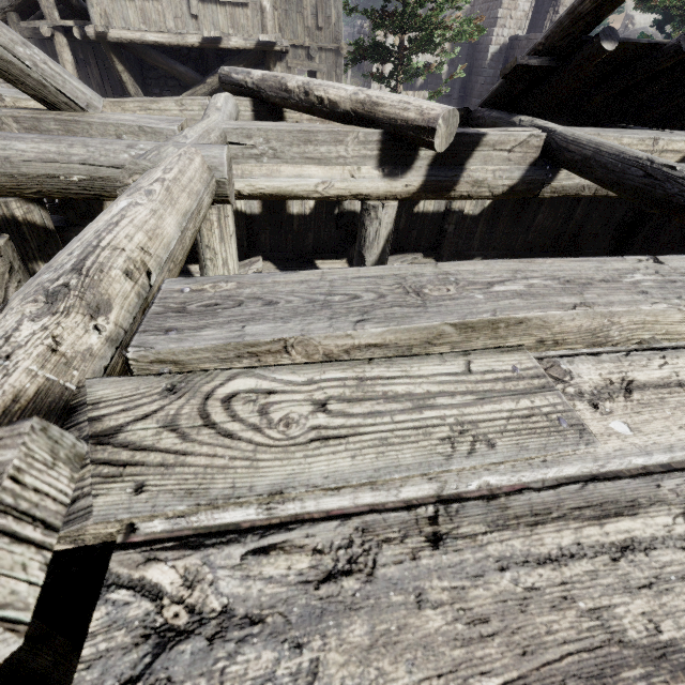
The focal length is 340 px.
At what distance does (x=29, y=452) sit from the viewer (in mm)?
448

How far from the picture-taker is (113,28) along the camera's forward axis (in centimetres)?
942

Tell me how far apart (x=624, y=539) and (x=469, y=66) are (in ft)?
108

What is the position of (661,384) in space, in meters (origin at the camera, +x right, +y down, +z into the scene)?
(0.99, 0.13, 1.07)

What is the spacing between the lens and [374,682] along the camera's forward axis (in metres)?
0.52

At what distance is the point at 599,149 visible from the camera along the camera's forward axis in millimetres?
3984

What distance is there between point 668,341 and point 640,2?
74.5 feet

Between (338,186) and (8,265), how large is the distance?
3609mm

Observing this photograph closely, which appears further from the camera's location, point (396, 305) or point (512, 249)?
point (512, 249)

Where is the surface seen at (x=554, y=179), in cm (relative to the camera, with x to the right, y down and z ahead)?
(303, -233, 488)

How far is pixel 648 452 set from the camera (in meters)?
0.87

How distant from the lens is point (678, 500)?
77cm

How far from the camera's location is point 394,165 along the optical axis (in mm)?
4531

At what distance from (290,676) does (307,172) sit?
15.4ft

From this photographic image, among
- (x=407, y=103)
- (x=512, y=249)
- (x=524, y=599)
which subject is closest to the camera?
(x=524, y=599)

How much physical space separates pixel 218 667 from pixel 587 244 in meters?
11.0

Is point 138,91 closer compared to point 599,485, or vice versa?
point 599,485

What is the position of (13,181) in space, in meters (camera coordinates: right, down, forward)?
(-2.48, -1.21, 2.58)

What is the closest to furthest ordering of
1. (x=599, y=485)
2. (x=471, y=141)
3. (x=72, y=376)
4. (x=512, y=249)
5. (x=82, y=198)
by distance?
(x=599, y=485)
(x=72, y=376)
(x=82, y=198)
(x=471, y=141)
(x=512, y=249)

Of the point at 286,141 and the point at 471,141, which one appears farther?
the point at 471,141

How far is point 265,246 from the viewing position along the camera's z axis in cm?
773

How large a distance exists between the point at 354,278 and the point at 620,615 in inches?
41.4

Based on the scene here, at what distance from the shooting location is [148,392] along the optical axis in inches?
34.9
